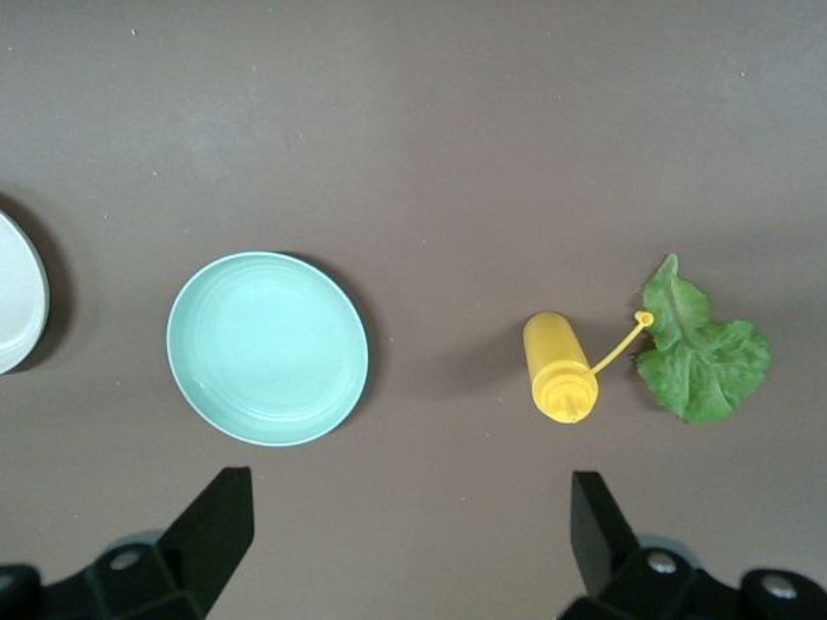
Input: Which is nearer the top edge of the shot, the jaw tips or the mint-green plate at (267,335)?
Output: the mint-green plate at (267,335)
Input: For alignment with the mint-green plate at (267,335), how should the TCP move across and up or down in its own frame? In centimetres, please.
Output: left: 16.9 cm, down: 3.4 cm
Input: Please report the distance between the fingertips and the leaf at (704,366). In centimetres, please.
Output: roughly 43.4 cm
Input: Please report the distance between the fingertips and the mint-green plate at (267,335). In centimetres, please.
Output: roughly 41.3 cm
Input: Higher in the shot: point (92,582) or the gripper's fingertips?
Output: the gripper's fingertips
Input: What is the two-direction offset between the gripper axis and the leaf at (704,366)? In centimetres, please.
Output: right: 25.5 cm, down: 5.9 cm
